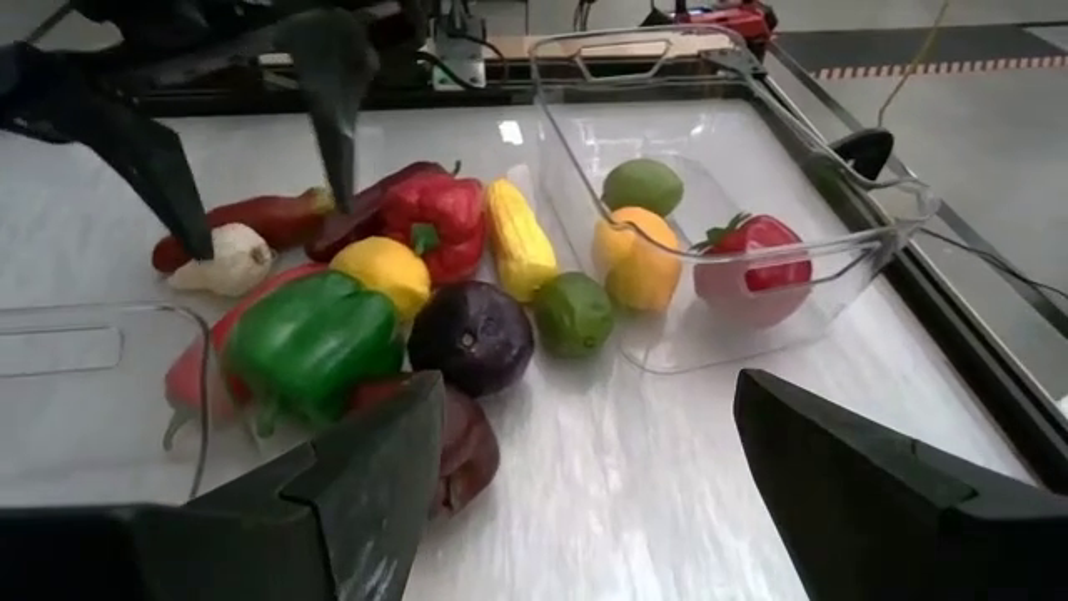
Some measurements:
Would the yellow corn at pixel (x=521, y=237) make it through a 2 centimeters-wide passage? No.
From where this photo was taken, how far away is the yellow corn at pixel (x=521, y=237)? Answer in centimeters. Around 36.3 centimeters.
